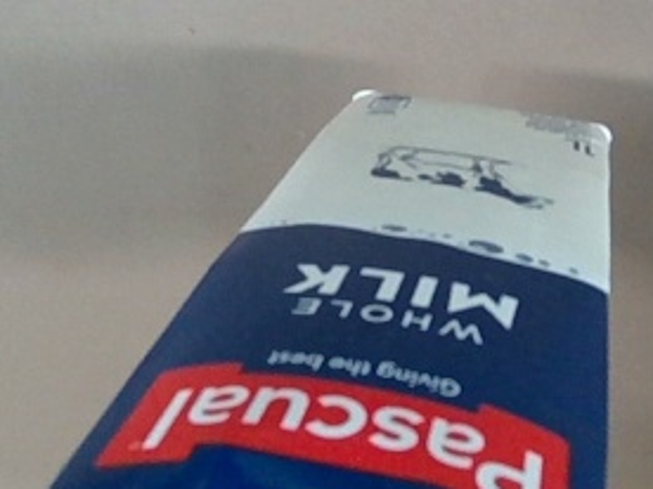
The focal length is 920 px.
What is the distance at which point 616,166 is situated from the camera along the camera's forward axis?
40.8 centimetres

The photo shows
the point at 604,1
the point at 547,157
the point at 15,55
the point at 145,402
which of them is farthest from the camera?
the point at 15,55

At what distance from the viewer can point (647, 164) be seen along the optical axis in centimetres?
40.5

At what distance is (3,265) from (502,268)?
38.9 cm

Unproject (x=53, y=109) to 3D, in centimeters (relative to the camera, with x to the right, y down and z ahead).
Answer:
(-12.7, -6.3, 44.5)

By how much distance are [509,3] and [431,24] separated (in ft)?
0.115

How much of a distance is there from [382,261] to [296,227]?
0.018 m

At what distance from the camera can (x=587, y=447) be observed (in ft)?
0.350

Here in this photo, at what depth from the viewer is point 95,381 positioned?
1.629 feet

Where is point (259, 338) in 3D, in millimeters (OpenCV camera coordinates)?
(-8, 12, 122)

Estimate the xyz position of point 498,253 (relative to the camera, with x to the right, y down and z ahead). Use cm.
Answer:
(2.8, 0.1, 14.5)

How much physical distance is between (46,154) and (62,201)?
0.080 ft

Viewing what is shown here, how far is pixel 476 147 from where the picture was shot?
0.607ft

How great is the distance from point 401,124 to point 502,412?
9.8 centimetres

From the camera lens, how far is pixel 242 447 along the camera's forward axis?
10.3cm

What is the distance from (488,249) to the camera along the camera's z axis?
0.478 feet

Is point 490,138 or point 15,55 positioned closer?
point 490,138

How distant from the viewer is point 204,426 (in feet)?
0.351

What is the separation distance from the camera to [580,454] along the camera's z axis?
0.105 meters

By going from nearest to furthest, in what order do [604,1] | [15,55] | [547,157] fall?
[547,157], [604,1], [15,55]

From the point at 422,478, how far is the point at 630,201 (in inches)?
13.49

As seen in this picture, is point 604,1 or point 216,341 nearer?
point 216,341
